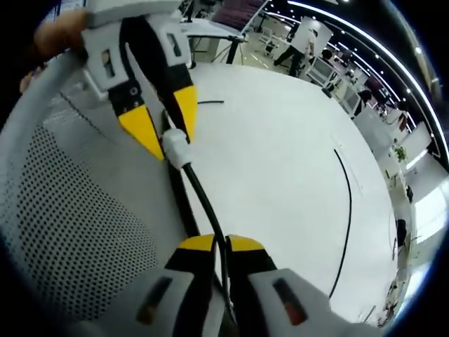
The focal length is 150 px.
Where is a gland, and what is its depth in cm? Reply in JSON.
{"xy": [176, 144], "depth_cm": 9.9}
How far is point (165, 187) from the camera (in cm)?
23.5
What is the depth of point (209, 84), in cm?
40.7
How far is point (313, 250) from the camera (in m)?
0.240
